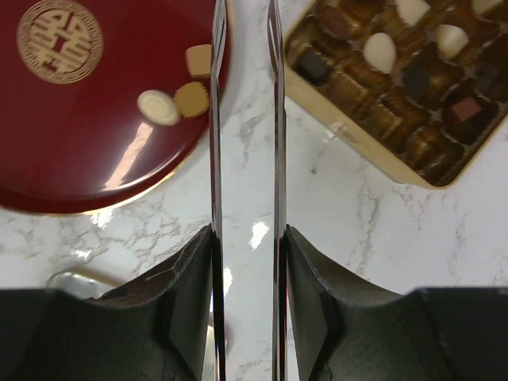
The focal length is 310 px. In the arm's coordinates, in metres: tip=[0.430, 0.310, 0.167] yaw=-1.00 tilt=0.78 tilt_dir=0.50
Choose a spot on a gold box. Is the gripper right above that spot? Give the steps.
Gold box: at (361, 139)
Where the gripper would land: (239, 199)
Gap right in the image ≈ 0.102 m
Gap up in the image ≈ 0.055 m
Image right, in the arm's axes = (cos(yaw), sin(yaw)) = (cos(-1.00), sin(-1.00)) = (0.540, -0.841)
Image up, in the arm's axes = (-sin(yaw), cos(yaw)) = (0.841, 0.540)
Move = gap right × image right + gap up × image up = 0.102 × (0.540, -0.841) + 0.055 × (0.841, 0.540) = (0.101, -0.056) m
Goal = tip + move = (0.430, 0.310) + (0.101, -0.056) = (0.531, 0.254) m
Distance to move = √(0.101² + (-0.056)²) = 0.115 m
Lined up (within 0.02 m)? 0.115 ≥ 0.02, so no
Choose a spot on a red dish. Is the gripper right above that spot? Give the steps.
Red dish: at (71, 151)
Where the gripper would land: (239, 199)
Gap right in the image ≈ -0.151 m
Gap up in the image ≈ 0.047 m
Image right, in the arm's axes = (cos(yaw), sin(yaw)) = (cos(-1.00), sin(-1.00)) = (0.540, -0.841)
Image up, in the arm's axes = (-sin(yaw), cos(yaw)) = (0.841, 0.540)
Move = gap right × image right + gap up × image up = -0.151 × (0.540, -0.841) + 0.047 × (0.841, 0.540) = (-0.042, 0.152) m
Goal = tip + move = (0.430, 0.310) + (-0.042, 0.152) = (0.388, 0.462) m
Distance to move = √((-0.042)² + 0.152²) = 0.158 m
Lined up (within 0.02 m)? 0.158 ≥ 0.02, so no
